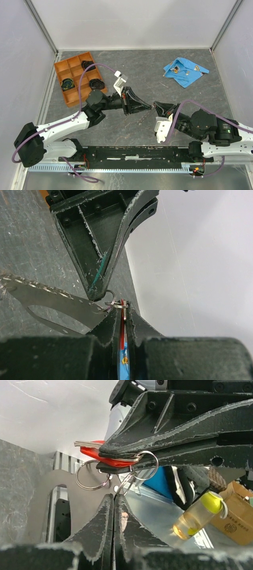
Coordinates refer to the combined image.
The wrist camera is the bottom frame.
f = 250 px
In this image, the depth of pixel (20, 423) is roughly 66.7 centimeters.
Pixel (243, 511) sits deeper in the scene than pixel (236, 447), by 254.1 centimeters.
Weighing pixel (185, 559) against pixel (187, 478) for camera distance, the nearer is pixel (185, 559).
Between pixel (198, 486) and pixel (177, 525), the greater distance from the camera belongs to pixel (198, 486).
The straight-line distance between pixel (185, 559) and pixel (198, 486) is 93.7 centimeters.
